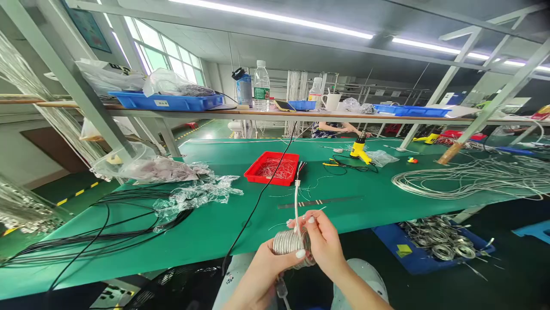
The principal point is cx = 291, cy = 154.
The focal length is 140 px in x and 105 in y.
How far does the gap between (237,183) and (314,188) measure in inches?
15.15

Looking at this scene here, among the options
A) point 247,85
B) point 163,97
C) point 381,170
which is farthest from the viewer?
point 381,170

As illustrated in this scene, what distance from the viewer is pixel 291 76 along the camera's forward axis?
221.8 cm

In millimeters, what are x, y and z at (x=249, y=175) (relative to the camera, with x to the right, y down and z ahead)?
(-214, 143, 700)

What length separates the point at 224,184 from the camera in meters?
0.672

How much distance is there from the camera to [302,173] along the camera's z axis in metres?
0.826

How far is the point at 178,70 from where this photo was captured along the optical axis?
3872 millimetres

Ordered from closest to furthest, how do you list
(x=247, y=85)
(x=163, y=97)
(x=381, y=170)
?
(x=163, y=97) → (x=247, y=85) → (x=381, y=170)

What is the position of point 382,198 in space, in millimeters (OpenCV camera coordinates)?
(444, 290, 676)

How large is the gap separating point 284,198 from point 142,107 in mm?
650

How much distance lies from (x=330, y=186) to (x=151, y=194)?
0.832 metres

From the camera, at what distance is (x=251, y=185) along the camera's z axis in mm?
691

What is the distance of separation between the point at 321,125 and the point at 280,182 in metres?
1.162

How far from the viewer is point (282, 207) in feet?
1.823

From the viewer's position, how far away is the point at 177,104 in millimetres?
444

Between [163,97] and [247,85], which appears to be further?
[247,85]

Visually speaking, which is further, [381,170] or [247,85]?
[381,170]

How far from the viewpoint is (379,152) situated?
3.938ft

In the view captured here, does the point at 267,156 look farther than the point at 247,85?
Yes

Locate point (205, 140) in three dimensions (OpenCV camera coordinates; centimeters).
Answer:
(-79.1, -16.0, 127.6)

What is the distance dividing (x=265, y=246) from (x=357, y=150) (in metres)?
1.032

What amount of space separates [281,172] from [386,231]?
1.094 m

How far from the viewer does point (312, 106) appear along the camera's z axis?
2.248 ft
